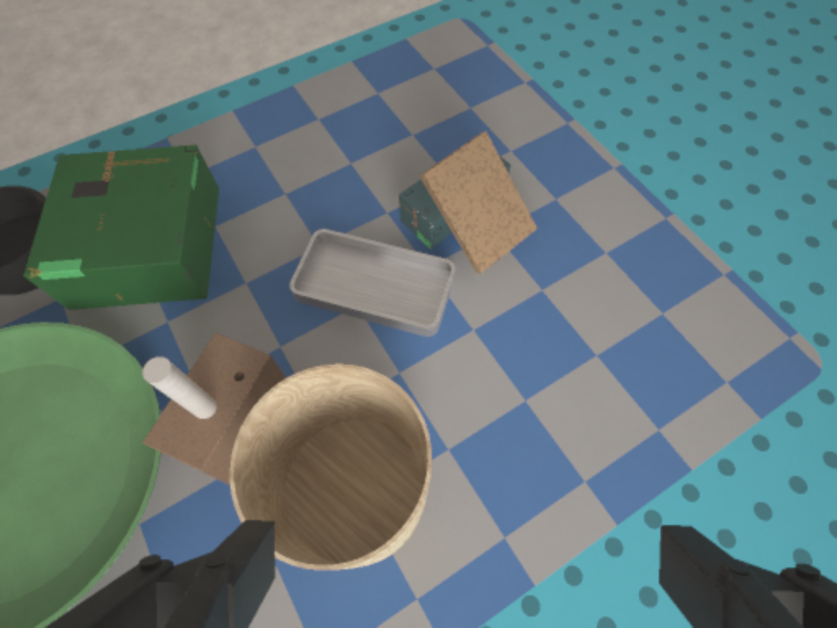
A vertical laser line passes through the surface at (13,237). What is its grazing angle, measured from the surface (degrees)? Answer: Approximately 90°
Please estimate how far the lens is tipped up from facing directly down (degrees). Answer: Approximately 27°
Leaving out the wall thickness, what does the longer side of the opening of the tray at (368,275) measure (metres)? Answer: Approximately 0.095 meters
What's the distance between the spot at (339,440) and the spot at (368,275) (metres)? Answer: Approximately 0.113 meters
